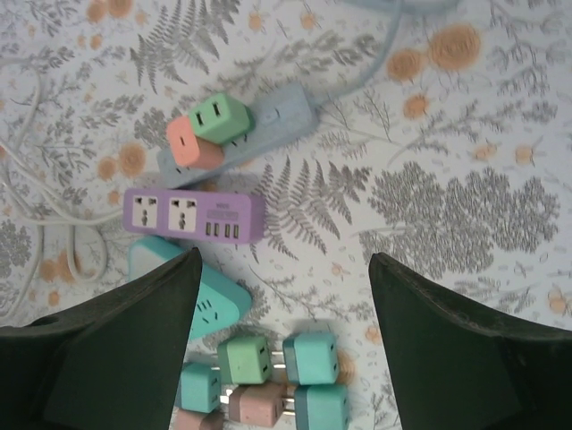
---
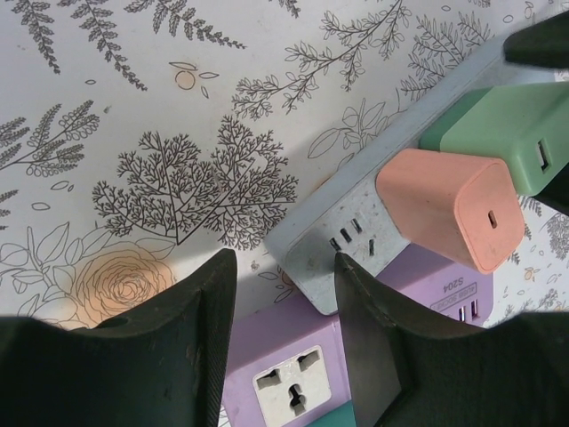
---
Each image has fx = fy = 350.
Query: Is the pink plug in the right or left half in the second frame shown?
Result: Right
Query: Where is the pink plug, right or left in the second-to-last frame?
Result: Left
